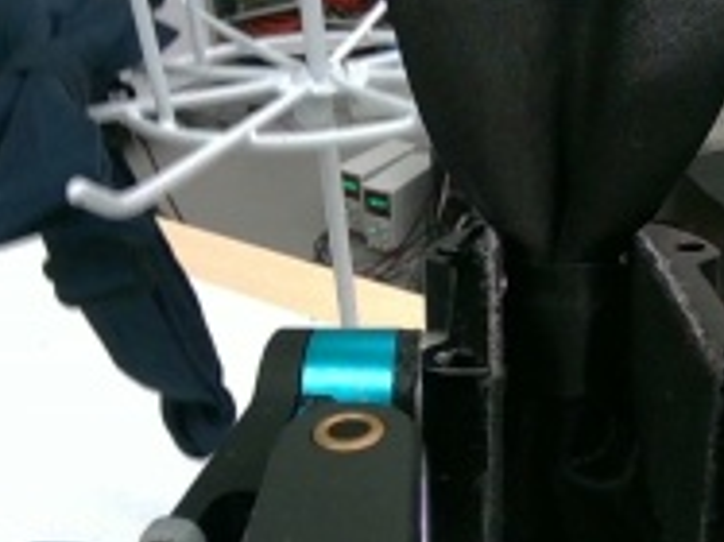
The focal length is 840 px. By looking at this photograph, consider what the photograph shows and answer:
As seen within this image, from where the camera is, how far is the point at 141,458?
1.334ft

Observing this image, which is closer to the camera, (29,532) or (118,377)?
(29,532)

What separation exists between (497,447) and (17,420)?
1.343 ft

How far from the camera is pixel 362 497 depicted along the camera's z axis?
0.207ft

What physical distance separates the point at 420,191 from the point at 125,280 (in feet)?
5.557

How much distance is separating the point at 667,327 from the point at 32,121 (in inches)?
4.80

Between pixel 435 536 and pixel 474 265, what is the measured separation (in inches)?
1.16

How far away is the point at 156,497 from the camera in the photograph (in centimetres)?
38.2

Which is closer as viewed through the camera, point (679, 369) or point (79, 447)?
point (679, 369)

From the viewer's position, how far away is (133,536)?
0.365 m

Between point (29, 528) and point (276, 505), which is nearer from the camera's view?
point (276, 505)

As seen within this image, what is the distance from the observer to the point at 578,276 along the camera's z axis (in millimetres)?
97

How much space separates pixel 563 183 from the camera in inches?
3.68

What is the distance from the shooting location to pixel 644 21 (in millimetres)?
86

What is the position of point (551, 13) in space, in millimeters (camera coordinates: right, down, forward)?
(20, -28, 88)

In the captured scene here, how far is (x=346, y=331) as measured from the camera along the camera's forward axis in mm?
92

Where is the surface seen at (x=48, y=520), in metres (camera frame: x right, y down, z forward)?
(-0.131, 0.106, 0.378)
